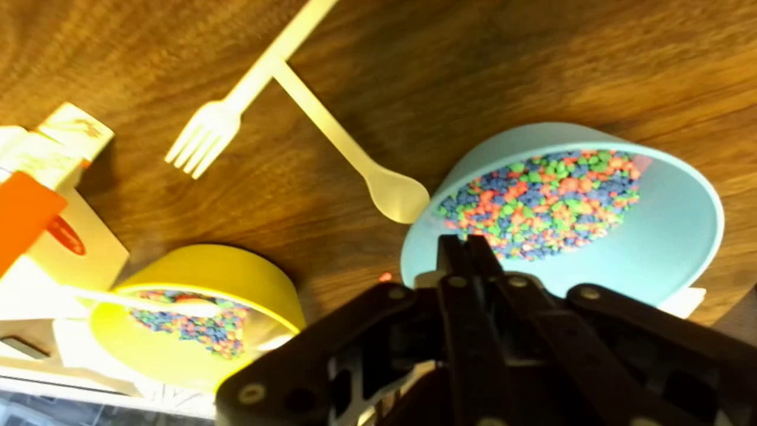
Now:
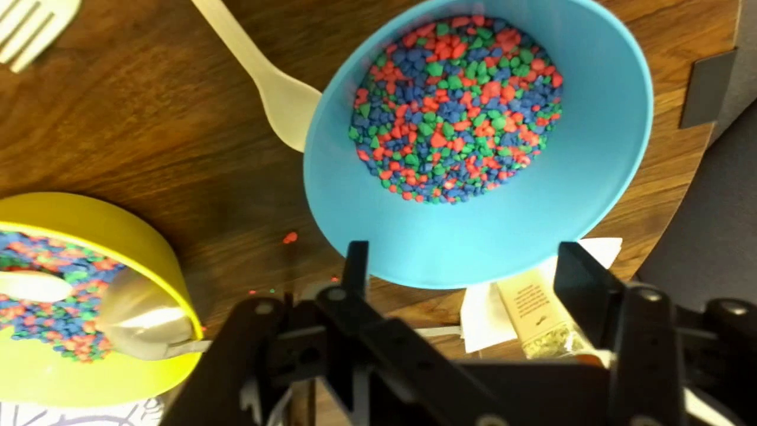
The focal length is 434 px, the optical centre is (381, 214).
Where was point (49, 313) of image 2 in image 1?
[203, 323]
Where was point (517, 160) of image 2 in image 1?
[593, 231]
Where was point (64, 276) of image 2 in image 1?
[216, 301]
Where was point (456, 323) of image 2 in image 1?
hidden
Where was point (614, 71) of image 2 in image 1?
[686, 189]
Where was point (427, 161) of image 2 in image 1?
[507, 231]
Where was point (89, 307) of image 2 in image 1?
[231, 322]
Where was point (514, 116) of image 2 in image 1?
[591, 202]
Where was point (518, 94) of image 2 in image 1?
[595, 185]
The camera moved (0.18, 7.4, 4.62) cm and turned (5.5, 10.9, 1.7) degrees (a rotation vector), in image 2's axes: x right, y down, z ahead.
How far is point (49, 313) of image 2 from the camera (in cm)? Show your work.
Match in image 1: (203, 323)
Lens distortion: small
With the camera's turn undone = (203, 323) rotated by (-5.5, -10.9, -1.7) degrees = (94, 390)
Shift in y = 390 - 313 = 77 px
Pixels from centre = 390 - 214 = 176 px
Depth = (focal length * move down - pixels from centre * move ahead) / shift = (434 * 7.4 - 176 * 4.62) / 77 = (3211.6 - 813.12) / 77 = 2398.48 / 77 = 31.1 cm
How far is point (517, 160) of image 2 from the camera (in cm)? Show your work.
Match in image 1: (593, 231)
Lens distortion: small
With the camera's turn undone = (593, 231) rotated by (-5.5, -10.9, -1.7) degrees = (500, 266)
Shift in y = 266 - 160 = 106 px
Pixels from centre = 266 - 214 = 52 px
Depth = (focal length * move down - pixels from centre * move ahead) / shift = (434 * 7.4 - 52 * 4.62) / 106 = (3211.6 - 240.24) / 106 = 2971.36 / 106 = 28.0 cm
